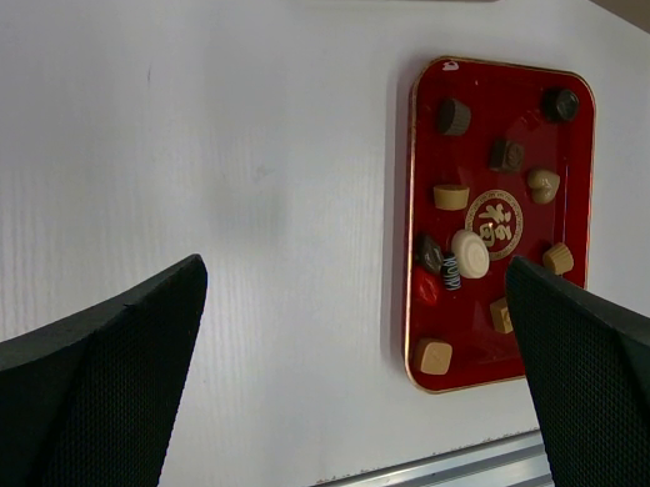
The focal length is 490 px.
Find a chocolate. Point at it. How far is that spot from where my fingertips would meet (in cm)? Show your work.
Where the fingertips would meet: pixel (355, 269), depth ≈ 14.9 cm
Chocolate: pixel (508, 152), depth ≈ 36.4 cm
Forward = object depth - fingertip depth = 36.4 - 14.9 = 21.5 cm
Right of the fingertips ≈ 10.9 cm
Down from the fingertips ≈ -6.0 cm
Total distance = √(forward² + right² + down²) = √(21.5² + 10.9² + (-6.0)²) = 24.8 cm
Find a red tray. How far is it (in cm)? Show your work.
Location: (503, 94)
Edge pixels: (489, 383), (504, 63)
Size in pixels = √((504 - 489)² + (383 - 63)²) = 320 px
True size ≈ 23.8 cm
Distance from the camera = focal length × true size / size in pixels = 490 × 23.8 / 320 = 36.4 cm
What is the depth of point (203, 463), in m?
0.307
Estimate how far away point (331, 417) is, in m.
0.339
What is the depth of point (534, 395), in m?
0.128
